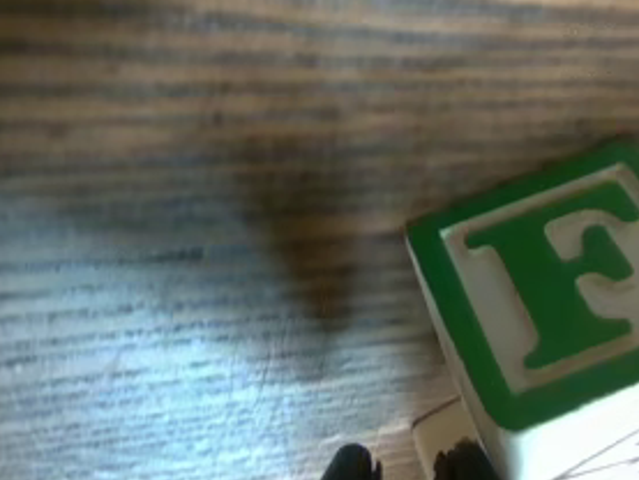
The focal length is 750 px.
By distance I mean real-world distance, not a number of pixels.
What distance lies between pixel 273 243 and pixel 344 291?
13 mm

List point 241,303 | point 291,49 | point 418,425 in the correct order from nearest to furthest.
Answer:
point 291,49
point 241,303
point 418,425

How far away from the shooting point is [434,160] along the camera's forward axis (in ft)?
0.267

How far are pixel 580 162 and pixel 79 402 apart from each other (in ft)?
0.218

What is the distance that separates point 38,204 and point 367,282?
38 mm

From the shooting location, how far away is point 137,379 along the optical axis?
95mm

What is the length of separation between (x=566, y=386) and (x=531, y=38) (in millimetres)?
34

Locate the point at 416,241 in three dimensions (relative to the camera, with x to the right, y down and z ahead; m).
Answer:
(0.011, 0.000, 0.084)

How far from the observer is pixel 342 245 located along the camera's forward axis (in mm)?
87

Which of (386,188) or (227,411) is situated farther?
(227,411)

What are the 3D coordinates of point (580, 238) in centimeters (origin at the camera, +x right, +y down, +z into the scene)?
(2.8, 0.0, 7.9)

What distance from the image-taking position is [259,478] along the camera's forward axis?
0.116 metres

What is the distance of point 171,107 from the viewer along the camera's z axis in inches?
2.77

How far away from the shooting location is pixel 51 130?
6.9 cm

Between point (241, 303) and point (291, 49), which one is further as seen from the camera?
point (241, 303)

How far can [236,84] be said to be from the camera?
0.230 feet

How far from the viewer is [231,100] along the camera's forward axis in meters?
0.071

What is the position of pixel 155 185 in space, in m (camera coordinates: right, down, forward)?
(-0.016, -0.005, 0.076)

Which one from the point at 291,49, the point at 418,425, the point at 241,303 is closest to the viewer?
the point at 291,49

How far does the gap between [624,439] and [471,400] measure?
0.051ft

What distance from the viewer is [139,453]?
0.342ft

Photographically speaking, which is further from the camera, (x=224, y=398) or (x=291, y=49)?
(x=224, y=398)
